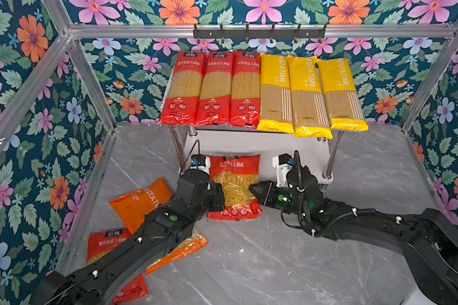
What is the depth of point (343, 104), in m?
0.762
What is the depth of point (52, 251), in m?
0.921
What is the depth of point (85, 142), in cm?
111.4
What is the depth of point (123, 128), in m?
1.239
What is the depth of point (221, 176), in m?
0.866
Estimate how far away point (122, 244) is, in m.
0.532
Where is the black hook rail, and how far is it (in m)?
(222, 34), 0.935 m
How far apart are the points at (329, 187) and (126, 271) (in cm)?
73.4
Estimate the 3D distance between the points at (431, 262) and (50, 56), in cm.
101.1
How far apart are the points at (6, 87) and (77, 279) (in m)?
0.563
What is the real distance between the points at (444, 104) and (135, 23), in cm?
104.2
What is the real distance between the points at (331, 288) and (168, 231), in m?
0.513
